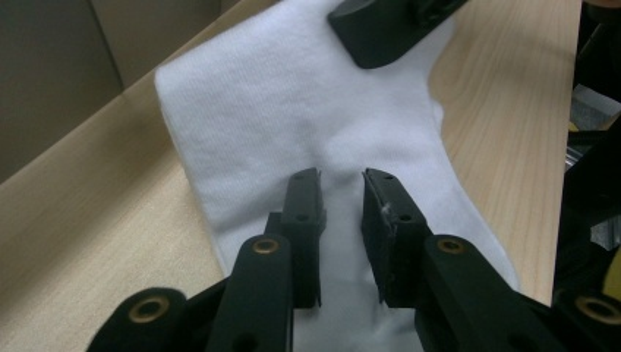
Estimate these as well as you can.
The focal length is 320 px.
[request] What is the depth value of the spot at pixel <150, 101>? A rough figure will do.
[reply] 122 millimetres.
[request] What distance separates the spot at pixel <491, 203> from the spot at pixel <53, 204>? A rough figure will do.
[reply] It's about 168 millimetres.
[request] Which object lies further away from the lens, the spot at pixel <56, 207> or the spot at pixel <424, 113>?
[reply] The spot at pixel <424, 113> is deeper.
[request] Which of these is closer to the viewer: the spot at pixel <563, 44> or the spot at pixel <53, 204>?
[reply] It's the spot at pixel <53, 204>.
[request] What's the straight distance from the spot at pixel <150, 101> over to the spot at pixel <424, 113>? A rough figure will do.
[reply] Looks like 112 millimetres.
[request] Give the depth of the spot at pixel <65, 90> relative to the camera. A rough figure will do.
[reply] Maybe 95 millimetres.
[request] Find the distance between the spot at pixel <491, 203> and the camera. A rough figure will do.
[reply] It's 142 millimetres away.
